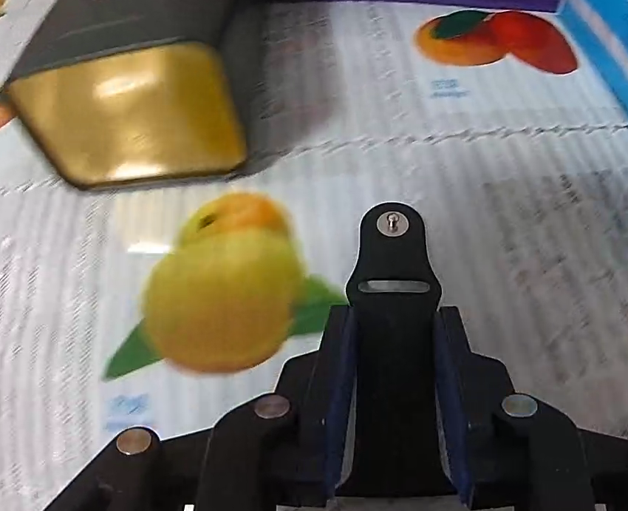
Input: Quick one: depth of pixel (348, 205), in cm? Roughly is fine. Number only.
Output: 15
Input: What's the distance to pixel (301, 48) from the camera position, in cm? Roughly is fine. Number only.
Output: 19
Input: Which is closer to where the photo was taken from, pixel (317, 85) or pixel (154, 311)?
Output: pixel (154, 311)
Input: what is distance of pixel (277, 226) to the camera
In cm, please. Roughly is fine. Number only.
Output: 15
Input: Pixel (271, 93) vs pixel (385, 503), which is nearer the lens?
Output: pixel (385, 503)
